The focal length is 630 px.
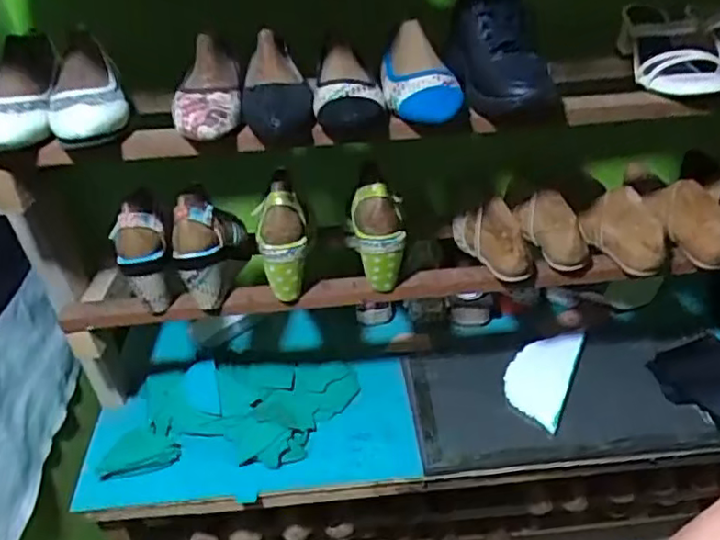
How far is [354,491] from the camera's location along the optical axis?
95.0 cm

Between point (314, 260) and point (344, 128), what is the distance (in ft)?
1.157

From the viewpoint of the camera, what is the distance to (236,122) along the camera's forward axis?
67.4cm

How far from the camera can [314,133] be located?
0.722m

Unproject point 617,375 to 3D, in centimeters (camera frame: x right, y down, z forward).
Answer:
(42.4, 17.3, 103.8)

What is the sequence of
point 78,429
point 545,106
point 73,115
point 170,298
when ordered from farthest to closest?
point 78,429
point 170,298
point 545,106
point 73,115

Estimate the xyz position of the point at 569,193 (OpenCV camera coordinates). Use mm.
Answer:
(379, -138, 1139)

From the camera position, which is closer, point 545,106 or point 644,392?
point 545,106

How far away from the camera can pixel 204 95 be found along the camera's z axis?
707mm

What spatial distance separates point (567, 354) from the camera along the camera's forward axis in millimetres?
1065

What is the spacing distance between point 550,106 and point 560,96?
0.031 meters

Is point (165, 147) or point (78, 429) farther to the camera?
point (78, 429)

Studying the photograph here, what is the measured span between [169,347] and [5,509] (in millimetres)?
385

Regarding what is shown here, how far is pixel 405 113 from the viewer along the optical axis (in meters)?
0.710

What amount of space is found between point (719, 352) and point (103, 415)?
41.45 inches

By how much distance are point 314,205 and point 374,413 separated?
35.6cm

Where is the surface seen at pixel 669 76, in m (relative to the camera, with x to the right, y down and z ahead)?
(0.385, -0.240, 0.785)

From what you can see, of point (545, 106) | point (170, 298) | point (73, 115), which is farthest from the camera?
point (170, 298)

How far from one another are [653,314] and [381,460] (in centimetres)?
61.5

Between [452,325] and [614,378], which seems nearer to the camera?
[614,378]

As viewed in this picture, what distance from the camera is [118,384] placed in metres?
1.060

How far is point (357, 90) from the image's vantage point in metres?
0.747

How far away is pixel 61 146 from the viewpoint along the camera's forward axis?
2.292 ft
